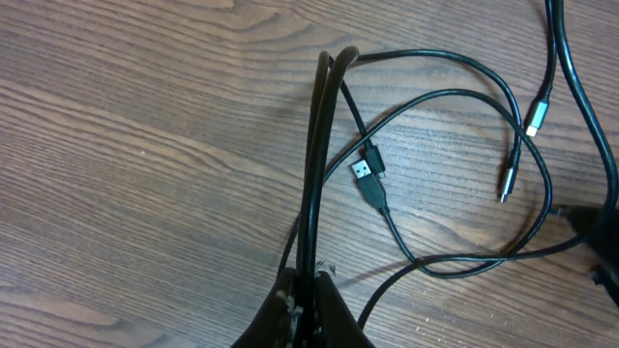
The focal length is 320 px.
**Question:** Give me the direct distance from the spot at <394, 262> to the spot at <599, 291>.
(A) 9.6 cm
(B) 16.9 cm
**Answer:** (B)

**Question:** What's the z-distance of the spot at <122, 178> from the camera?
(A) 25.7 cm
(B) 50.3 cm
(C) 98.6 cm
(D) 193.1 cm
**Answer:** (A)

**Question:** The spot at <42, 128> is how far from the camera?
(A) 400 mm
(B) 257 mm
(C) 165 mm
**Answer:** (B)

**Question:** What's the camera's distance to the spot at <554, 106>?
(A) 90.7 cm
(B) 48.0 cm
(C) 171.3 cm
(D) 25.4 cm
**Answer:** (D)

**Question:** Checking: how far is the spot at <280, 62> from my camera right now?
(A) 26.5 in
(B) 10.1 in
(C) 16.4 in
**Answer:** (B)

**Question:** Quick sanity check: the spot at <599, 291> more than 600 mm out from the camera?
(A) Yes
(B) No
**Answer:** (B)

